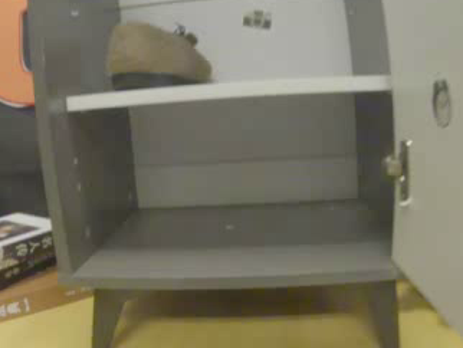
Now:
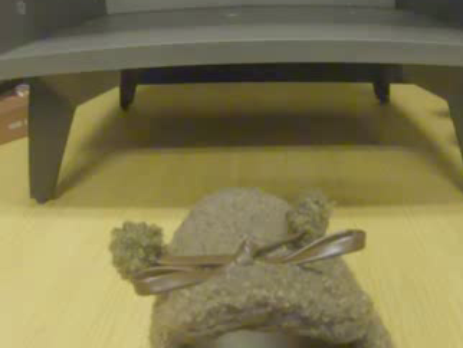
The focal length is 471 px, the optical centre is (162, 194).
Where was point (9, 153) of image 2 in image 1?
[67, 314]
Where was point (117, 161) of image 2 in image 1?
[149, 326]
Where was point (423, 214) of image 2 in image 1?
out of view
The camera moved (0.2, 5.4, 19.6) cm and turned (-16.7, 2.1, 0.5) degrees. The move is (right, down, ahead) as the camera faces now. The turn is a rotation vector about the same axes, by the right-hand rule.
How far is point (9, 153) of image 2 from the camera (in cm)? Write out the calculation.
Match in image 1: (67, 314)
Lens distortion: too large to triangulate
Estimated depth ≈ 49.5 cm
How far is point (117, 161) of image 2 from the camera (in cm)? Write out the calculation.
Match in image 1: (149, 326)
Lens distortion: too large to triangulate
Estimated depth ≈ 44.4 cm
